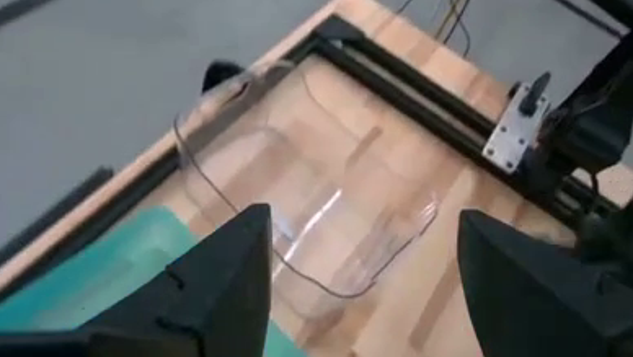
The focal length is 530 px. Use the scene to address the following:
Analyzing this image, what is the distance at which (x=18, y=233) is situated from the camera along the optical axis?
1.38 metres

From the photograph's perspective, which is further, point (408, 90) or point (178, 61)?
point (178, 61)

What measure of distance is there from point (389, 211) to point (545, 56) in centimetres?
200.5

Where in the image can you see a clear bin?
(320, 193)

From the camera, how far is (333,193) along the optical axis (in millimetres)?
649

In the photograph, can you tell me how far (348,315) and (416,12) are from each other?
192.0 centimetres

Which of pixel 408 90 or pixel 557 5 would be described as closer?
pixel 408 90

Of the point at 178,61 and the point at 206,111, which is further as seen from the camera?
the point at 178,61

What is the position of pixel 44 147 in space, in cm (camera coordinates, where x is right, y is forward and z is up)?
(-77.8, 151.5, 9.0)

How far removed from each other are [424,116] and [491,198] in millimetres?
143

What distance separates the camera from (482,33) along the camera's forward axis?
230.2 centimetres

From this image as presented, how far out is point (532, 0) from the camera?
99.92 inches

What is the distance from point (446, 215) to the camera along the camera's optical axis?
26.51 inches

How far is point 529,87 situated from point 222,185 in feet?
1.69

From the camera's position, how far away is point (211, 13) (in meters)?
1.95

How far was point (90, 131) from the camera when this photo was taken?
1574 millimetres

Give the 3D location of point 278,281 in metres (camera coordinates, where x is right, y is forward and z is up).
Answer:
(-0.041, 0.572, -0.108)

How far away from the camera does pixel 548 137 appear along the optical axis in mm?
662
